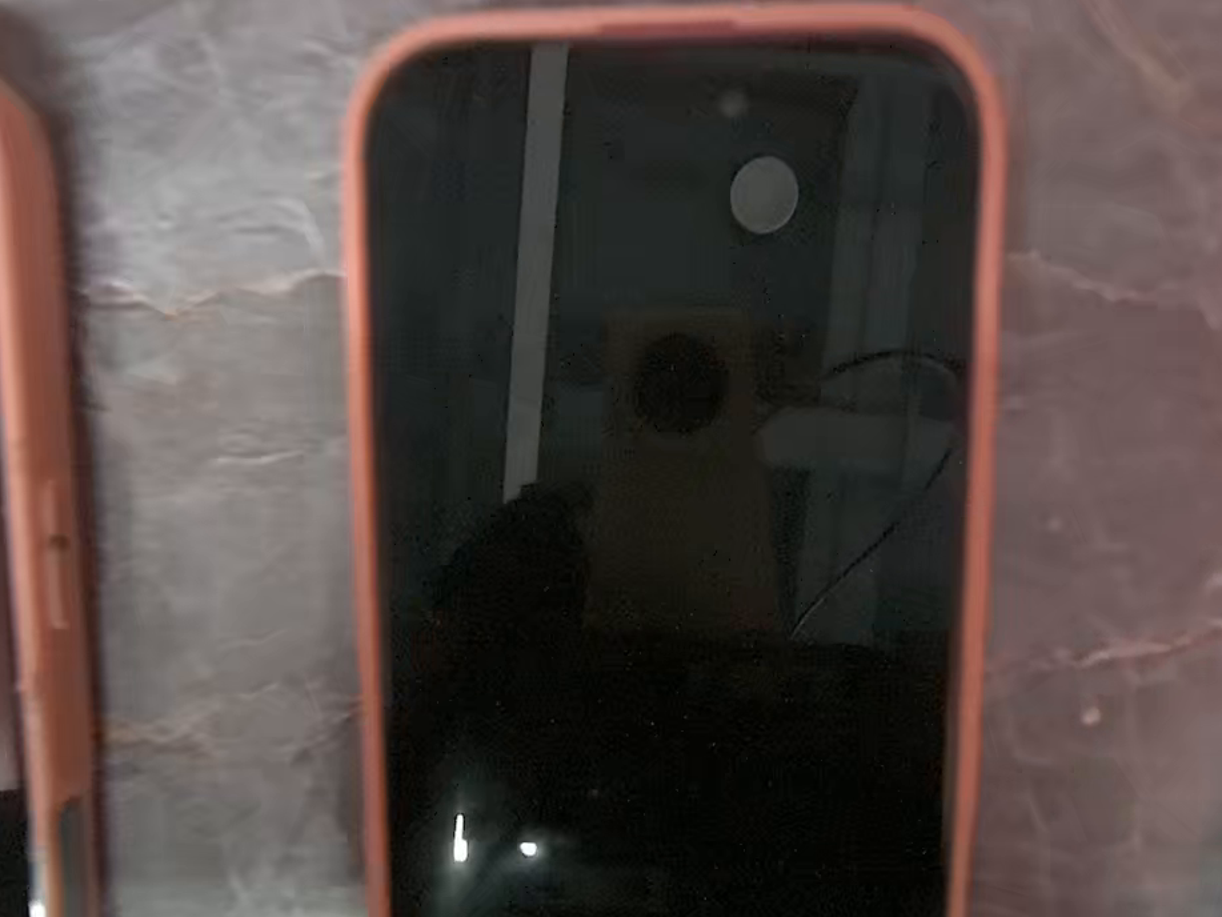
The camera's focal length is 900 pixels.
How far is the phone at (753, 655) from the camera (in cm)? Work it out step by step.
Physical size: about 7.7 cm
Opposite edges: (361, 650), (980, 658)
Apparent size = sqrt((980 - 361)^2 + (658 - 650)^2) = 619 px
Distance = focal length * physical size / apparent size = 900 * 7.7 / 619 = 11.2 cm
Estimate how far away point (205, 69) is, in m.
0.114
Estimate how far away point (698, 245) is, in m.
0.106
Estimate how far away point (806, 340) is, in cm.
10.7
